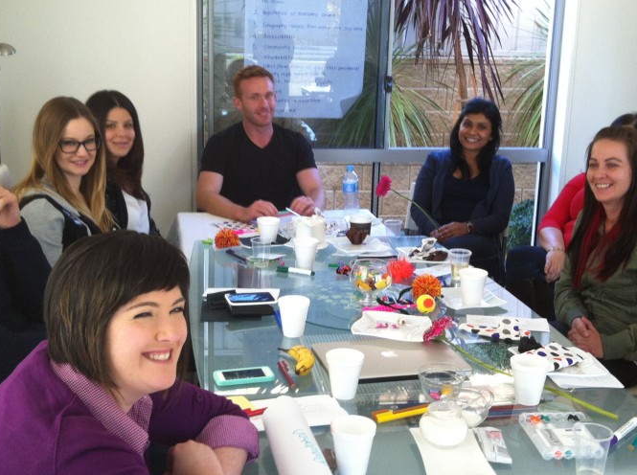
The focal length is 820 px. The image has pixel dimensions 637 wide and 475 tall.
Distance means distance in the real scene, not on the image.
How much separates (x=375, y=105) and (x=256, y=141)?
2.89 feet

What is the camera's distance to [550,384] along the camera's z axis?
1.68 meters

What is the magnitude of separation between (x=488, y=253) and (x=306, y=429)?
252 centimetres

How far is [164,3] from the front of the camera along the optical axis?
3904 mm

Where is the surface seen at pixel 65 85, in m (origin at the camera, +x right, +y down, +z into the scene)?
(-1.22, -0.73, 3.93)

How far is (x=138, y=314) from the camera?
109cm

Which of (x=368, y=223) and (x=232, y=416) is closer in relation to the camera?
(x=232, y=416)

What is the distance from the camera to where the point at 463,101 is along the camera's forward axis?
460cm

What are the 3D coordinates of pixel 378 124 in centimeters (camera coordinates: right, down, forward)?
(32, -60, 438)

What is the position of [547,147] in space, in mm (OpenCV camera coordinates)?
(1264, -500, 4511)

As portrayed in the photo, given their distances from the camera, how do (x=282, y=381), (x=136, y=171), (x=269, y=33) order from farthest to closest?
1. (x=269, y=33)
2. (x=136, y=171)
3. (x=282, y=381)

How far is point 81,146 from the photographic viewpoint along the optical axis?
101 inches

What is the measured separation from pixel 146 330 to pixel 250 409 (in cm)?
50

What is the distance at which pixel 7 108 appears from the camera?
12.8 feet

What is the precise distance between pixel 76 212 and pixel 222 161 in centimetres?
129

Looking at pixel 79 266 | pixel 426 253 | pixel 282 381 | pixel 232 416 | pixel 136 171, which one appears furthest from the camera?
pixel 136 171

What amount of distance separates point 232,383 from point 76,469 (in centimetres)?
71

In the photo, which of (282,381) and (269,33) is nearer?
(282,381)

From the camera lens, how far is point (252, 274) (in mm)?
2456

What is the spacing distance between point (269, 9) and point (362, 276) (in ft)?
7.65

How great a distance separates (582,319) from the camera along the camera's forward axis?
238 cm

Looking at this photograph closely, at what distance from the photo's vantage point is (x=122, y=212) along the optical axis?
3.02 m

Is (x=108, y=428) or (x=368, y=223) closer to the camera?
(x=108, y=428)
